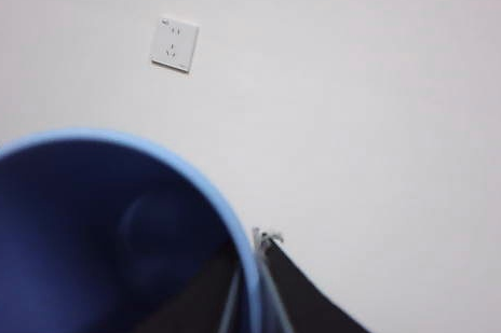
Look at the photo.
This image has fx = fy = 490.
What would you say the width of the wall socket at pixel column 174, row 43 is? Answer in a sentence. Edge to edge, the wall socket at pixel column 174, row 43 spans 3.3in.
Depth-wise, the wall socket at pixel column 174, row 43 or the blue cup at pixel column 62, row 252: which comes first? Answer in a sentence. Depth-wise, of the wall socket at pixel column 174, row 43 and the blue cup at pixel column 62, row 252, the nearer is the blue cup.
